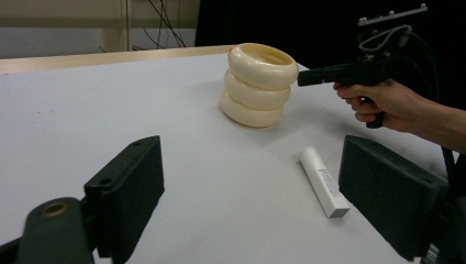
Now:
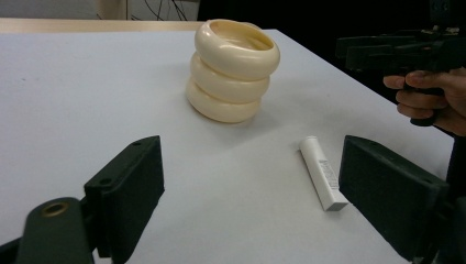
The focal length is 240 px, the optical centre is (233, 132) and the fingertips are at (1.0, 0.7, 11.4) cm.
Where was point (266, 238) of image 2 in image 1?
[272, 246]
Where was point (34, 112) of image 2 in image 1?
[50, 141]
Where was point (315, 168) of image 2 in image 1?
[315, 177]
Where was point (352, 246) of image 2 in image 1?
[357, 251]
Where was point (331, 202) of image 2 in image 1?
[333, 209]
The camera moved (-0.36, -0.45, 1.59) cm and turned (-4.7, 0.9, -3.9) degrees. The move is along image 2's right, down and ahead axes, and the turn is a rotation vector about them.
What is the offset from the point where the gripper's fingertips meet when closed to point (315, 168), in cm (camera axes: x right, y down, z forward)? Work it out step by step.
In image 1: (315, 177)
Lens distortion: small
Corrected for the turn = (315, 177) rotated by (4.7, -0.9, 3.9) degrees = (307, 162)
Shift in x = 307 − 315 = -8 px, too small to triangulate
Estimated depth ≈ 26.9 cm
Right of the camera = (x − centre x) × depth ÷ focal length = (315 − 233) × 26.9 ÷ 240 = 9.2 cm
Down from the camera = (y − centre y) × depth ÷ focal length = (168 − 132) × 26.9 ÷ 240 = 4.0 cm
From the fingertips = (right, down, depth) − fingertips = (9.2, 4.0, 26.9) − (1.0, 0.7, 11.4) = (8.2, 3.3, 15.5) cm
Between the fingers? no
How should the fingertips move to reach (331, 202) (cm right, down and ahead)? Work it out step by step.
In image 1: (333, 209)
Lens distortion: small
Corrected for the turn = (333, 209) rotated by (4.7, -0.9, 3.9) degrees = (322, 194)
Shift in x = 322 − 331 = -9 px, too small to triangulate
Estimated depth ≈ 23.9 cm
Right of the camera ≈ 9.9 cm
Down from the camera ≈ 7.1 cm
From the fingertips = (right, down, depth) − fingertips = (9.9, 7.1, 23.9) − (1.0, 0.7, 11.4) = (8.9, 6.4, 12.5) cm
Between the fingers? no
